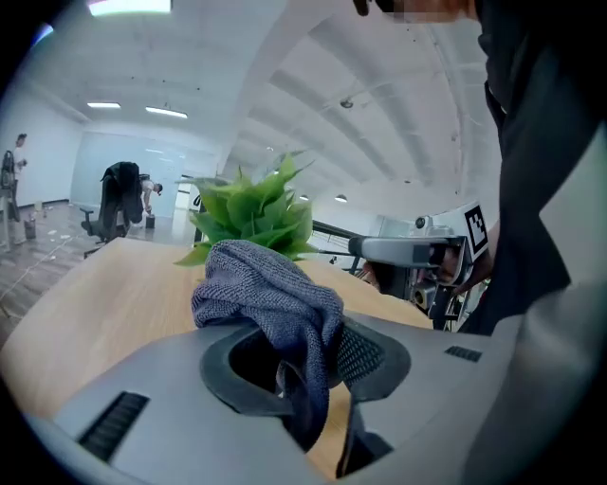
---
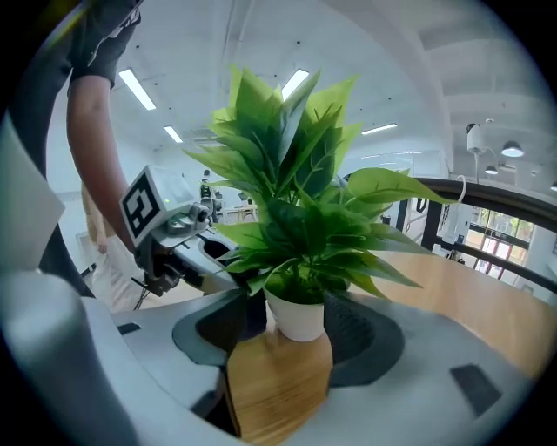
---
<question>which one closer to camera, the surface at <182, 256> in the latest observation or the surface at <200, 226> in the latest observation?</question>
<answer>The surface at <182, 256> in the latest observation.</answer>
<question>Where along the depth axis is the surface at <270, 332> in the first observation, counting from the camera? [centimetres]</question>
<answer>Roughly 8.3 cm.</answer>
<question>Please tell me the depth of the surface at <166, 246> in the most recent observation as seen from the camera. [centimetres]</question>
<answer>Roughly 12.0 cm.</answer>
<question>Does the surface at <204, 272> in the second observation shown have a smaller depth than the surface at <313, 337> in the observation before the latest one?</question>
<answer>No.</answer>
